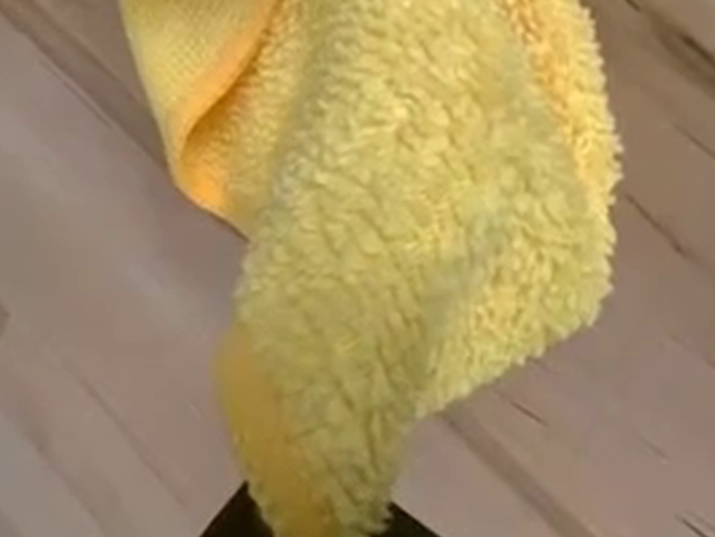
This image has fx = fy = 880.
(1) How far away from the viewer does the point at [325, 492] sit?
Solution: roughly 89 mm
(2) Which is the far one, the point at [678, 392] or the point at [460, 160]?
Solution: the point at [678, 392]
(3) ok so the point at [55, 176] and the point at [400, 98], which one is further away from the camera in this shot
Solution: the point at [55, 176]
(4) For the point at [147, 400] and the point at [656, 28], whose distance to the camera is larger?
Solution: the point at [147, 400]
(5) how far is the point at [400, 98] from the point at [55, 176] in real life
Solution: roughly 156 mm
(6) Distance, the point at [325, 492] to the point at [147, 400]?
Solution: roughly 159 mm
